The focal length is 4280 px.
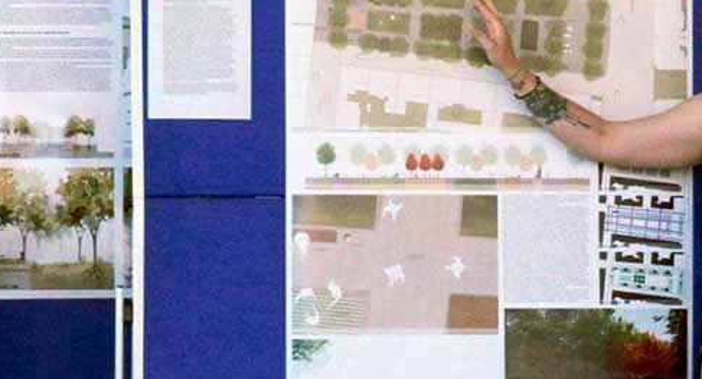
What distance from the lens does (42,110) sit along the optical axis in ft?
32.5

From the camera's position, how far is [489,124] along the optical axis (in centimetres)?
923

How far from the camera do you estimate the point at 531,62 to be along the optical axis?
9.28 m

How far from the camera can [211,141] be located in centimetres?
912

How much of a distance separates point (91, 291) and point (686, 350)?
1.51 m

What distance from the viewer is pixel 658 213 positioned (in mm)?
9256

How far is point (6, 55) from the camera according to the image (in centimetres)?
995

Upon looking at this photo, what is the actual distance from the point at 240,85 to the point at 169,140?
0.19 m

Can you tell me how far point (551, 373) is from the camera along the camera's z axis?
9.17 metres

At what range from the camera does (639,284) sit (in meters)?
9.22

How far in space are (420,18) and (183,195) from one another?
0.64 metres

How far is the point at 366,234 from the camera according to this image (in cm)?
915

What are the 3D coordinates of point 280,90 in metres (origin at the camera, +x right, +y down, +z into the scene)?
(-0.15, -0.21, 9.14)

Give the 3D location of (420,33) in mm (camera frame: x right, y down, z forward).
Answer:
(149, -335, 9209)

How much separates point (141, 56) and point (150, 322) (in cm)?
56

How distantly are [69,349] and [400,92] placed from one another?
1.23 m

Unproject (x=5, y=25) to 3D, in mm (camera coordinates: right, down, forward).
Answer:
(-802, -381, 9946)

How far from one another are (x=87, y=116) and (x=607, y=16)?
1354 mm
